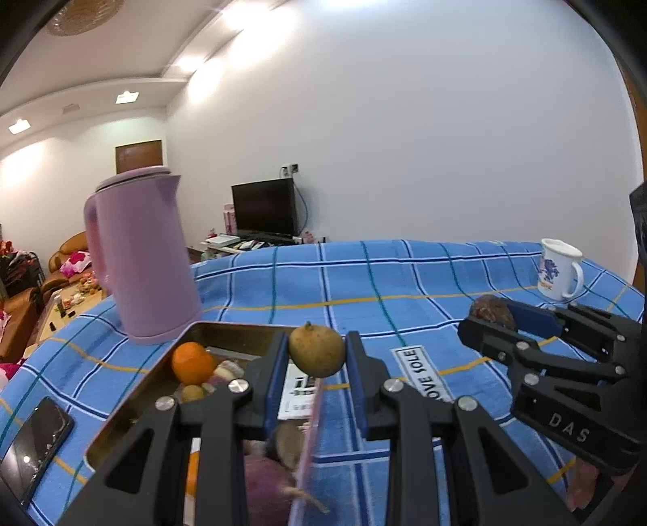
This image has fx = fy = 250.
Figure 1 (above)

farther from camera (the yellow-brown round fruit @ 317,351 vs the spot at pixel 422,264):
the spot at pixel 422,264
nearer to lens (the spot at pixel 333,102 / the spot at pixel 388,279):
the spot at pixel 388,279
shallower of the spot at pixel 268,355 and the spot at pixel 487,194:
the spot at pixel 268,355
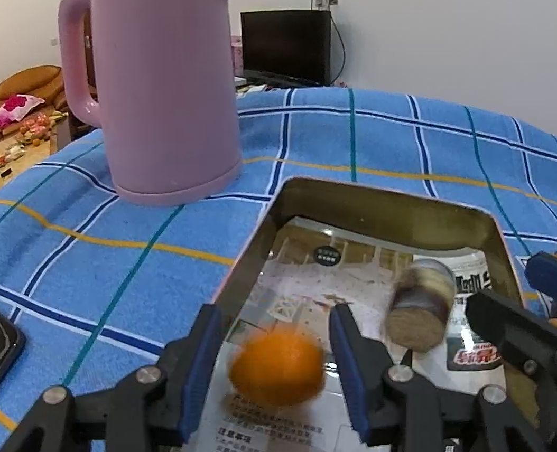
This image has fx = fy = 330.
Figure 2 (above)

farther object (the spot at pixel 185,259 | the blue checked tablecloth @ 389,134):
the blue checked tablecloth @ 389,134
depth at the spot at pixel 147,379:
74 millimeters
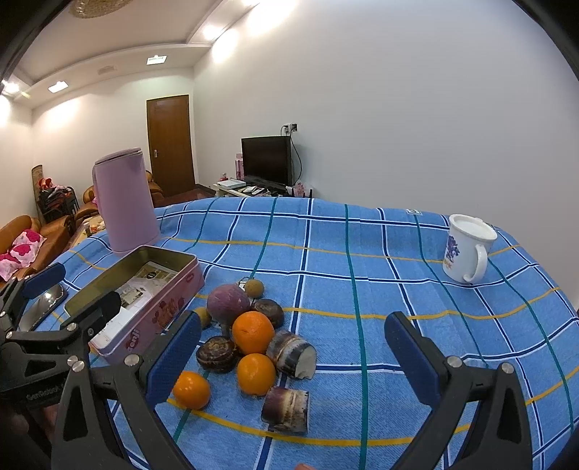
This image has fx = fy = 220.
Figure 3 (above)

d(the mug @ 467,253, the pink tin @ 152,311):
464 millimeters
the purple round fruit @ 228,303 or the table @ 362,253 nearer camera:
the purple round fruit
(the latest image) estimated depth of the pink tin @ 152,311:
221 millimeters
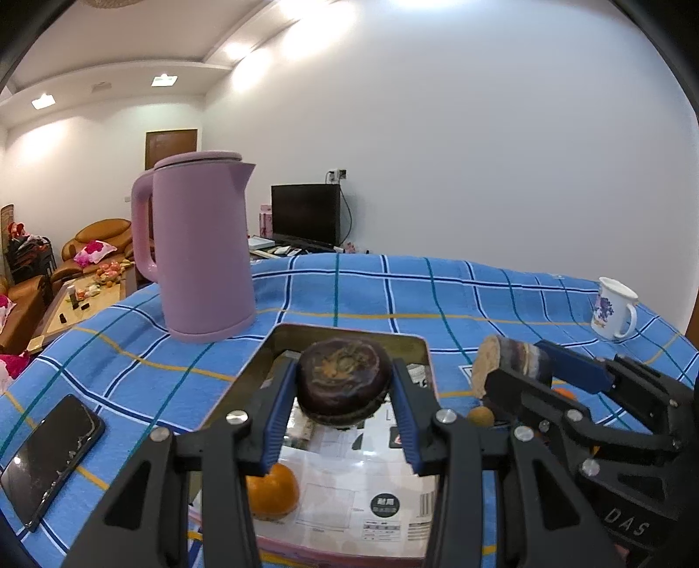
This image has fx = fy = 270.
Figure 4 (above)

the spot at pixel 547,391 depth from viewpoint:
82 millimeters
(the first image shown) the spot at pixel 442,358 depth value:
233 millimeters
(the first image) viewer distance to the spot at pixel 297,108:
1605 millimeters
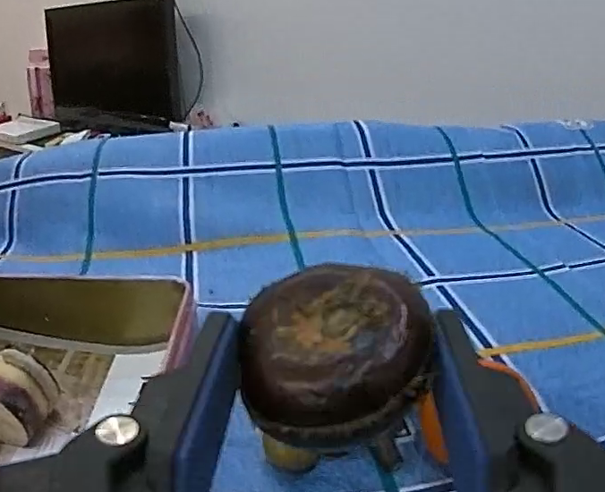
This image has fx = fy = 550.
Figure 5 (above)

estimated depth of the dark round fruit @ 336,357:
104 millimeters
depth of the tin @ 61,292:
278 millimeters
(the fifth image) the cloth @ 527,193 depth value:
462 millimeters
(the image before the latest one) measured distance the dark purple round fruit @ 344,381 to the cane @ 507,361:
80 millimeters
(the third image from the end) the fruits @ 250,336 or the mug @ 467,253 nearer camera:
the fruits
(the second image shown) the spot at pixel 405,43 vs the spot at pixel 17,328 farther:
the spot at pixel 405,43
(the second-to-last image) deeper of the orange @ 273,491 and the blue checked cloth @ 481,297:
the blue checked cloth
